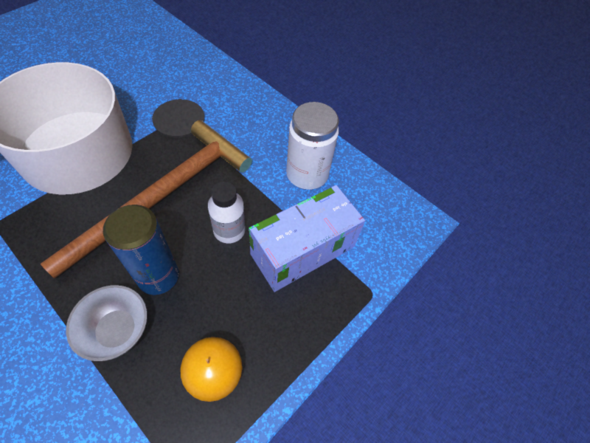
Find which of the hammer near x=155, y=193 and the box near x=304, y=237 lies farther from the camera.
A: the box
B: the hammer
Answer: B: the hammer
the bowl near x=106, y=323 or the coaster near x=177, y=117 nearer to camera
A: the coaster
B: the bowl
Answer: B: the bowl
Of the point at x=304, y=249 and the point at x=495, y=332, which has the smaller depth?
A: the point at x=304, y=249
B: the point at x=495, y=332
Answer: A: the point at x=304, y=249
